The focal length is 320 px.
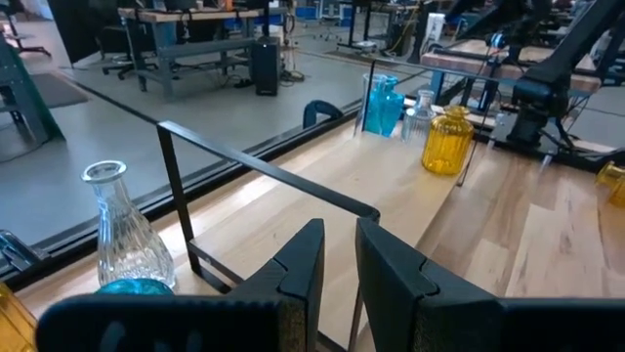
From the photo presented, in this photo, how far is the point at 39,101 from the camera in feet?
7.808

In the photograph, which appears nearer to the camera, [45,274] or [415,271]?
[415,271]

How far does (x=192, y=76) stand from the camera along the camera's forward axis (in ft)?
13.983

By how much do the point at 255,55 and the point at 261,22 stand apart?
129.4 centimetres

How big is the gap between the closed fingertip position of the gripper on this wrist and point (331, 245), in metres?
0.237

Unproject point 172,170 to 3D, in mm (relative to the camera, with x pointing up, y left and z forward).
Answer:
(7, 131, 290)

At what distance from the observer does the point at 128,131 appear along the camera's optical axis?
273.1cm

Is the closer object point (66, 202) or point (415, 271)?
point (415, 271)

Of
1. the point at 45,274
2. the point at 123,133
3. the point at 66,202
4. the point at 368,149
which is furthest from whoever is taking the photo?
the point at 123,133

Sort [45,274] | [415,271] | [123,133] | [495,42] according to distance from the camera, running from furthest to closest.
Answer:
[123,133] → [495,42] → [45,274] → [415,271]

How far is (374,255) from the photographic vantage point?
0.082 m

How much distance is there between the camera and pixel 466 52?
1742 millimetres

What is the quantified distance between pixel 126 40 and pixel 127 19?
115.0 cm

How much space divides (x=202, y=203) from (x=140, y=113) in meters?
3.122

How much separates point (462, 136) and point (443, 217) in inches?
4.74

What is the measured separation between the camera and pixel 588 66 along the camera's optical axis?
152.7 centimetres

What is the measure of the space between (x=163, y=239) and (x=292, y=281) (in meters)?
0.387

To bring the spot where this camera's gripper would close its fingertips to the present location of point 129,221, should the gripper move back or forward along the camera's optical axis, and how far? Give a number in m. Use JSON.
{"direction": "forward", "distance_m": 0.174}

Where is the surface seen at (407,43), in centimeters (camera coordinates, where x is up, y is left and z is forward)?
(263.0, -181.5, 612.9)

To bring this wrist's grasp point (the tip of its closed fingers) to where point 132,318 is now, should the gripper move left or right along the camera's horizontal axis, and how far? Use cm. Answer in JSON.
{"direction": "left", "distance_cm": 3.0}

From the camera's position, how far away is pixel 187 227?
0.331 m

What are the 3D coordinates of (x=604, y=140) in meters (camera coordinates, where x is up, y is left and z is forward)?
(0.327, -2.475, 2.673)

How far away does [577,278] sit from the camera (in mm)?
377

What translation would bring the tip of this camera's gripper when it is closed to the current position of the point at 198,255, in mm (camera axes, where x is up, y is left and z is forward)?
(-61, 131, 219)

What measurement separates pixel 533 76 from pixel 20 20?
7.095 meters

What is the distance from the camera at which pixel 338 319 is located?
266mm

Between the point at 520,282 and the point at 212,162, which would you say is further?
the point at 212,162
